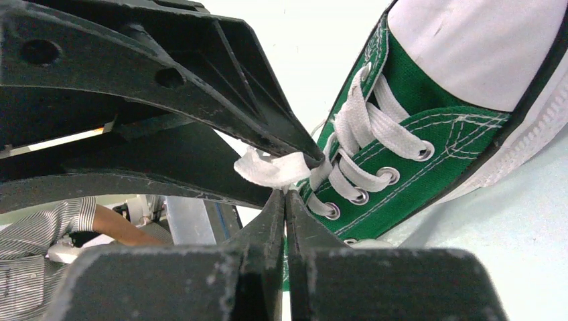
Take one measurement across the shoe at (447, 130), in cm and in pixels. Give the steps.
Real size ≈ 8.3 cm
Endpoints: (364, 49), (498, 180)
Size in pixels = sqrt((498 - 364)^2 + (180 - 49)^2) = 187 px
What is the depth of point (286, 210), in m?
0.115
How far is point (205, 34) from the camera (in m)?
0.124
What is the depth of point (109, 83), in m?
0.087
